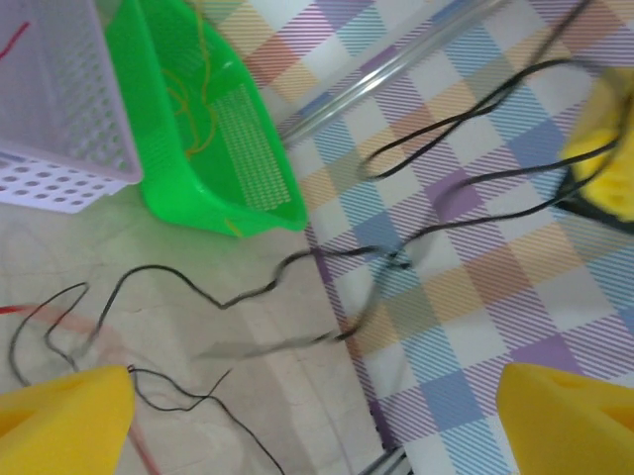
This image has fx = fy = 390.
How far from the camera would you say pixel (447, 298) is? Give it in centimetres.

75.0

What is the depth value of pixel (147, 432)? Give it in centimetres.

32.0

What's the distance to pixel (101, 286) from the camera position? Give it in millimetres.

349

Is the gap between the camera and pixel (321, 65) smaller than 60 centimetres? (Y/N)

N

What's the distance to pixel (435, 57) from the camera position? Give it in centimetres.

85.3

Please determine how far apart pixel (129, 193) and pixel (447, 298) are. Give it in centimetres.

58.7

